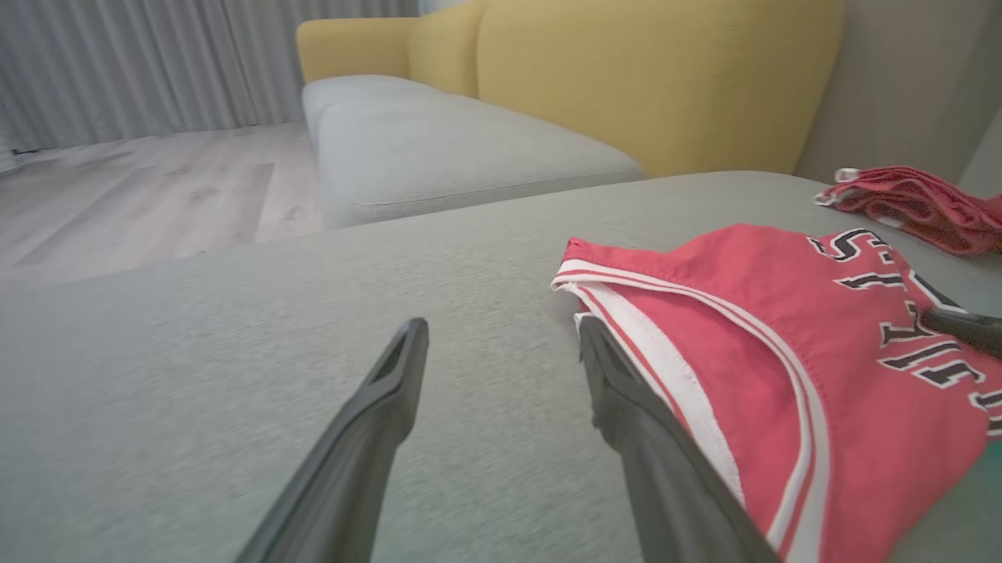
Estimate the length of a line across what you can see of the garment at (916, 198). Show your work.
Actual size ≈ 5.6 cm
Edge pixels: (906, 232), (925, 172)
Size in pixels = √((925 − 906)² + (232 − 172)²) = 63 px
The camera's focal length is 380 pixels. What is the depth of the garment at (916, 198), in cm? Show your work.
Distance = focal length × actual size ÷ size in pixels = 380 × 5.6 ÷ 63 = 33.8 cm
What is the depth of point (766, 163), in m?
0.72
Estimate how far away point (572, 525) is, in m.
0.13
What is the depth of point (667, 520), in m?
0.06
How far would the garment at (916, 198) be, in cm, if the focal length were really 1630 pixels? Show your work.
Distance = focal length × actual size ÷ size in pixels = 1630 × 5.6 ÷ 63 = 144.9 cm
